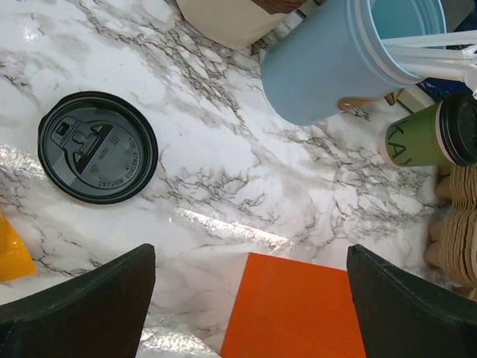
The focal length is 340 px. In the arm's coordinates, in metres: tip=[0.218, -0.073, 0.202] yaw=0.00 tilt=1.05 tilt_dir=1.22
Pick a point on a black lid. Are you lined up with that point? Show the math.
Black lid: pixel (98, 150)
Spot straight below the gripper: (153, 244)
Offset right in the image: about -0.050 m
Offset up in the image: about 0.081 m
Image right, in the arm's axes = (cos(yaw), sin(yaw)) = (cos(0.00), sin(0.00)) = (1.000, 0.000)
Image up, in the arm's axes = (-sin(yaw), cos(yaw)) = (0.000, 1.000)
Move = offset right * image right + offset up * image up = -0.050 * (1.000, 0.000) + 0.081 * (0.000, 1.000) = (-0.050, 0.081) m
Goal = tip + move = (0.218, -0.073) + (-0.050, 0.081) = (0.168, 0.008) m
Length of the move = sqrt((-0.050)^2 + 0.081^2) = 0.095 m
Lined up (within 0.02 m)? 0.095 >= 0.02, so no
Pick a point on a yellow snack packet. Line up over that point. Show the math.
Yellow snack packet: pixel (10, 262)
Spot straight below the gripper: (153, 244)
Offset right in the image: about -0.105 m
Offset up in the image: about -0.010 m
Image right, in the arm's axes = (cos(yaw), sin(yaw)) = (cos(0.00), sin(0.00)) = (1.000, 0.000)
Image up, in the arm's axes = (-sin(yaw), cos(yaw)) = (0.000, 1.000)
Move = offset right * image right + offset up * image up = -0.105 * (1.000, 0.000) + (-0.010) * (0.000, 1.000) = (-0.105, -0.010) m
Goal = tip + move = (0.218, -0.073) + (-0.105, -0.010) = (0.113, -0.083) m
Length of the move = sqrt((-0.105)^2 + (-0.010)^2) = 0.105 m
Lined up to begin with (within 0.02 m)? 0.105 >= 0.02, so no
